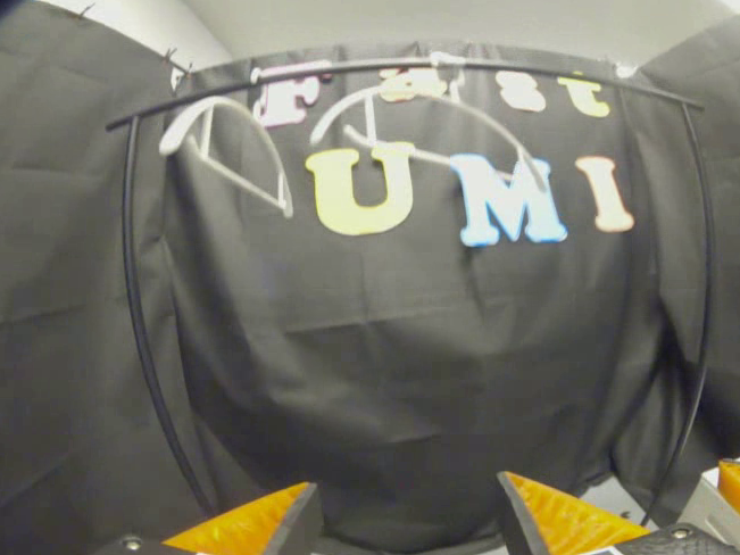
Q1. What's the camera depth reading for the spot at pixel column 553, row 64 in centimeters?
A1. about 103.6 cm

Q2. What's the camera depth reading for the spot at pixel column 424, row 114 in centimeters?
A2. about 106.8 cm

Q3. What's the camera depth reading for the spot at pixel column 429, row 27 in centimeters?
A3. about 214.7 cm

Q4. What's the camera depth reading for the spot at pixel column 591, row 322 in centimeters?
A4. about 85.4 cm

Q5. What's the camera depth reading for the spot at pixel column 348, row 493 in centimeters?
A5. about 83.4 cm

Q6. What's the camera depth reading for the spot at pixel column 423, row 145 in centimeters?
A6. about 104.1 cm

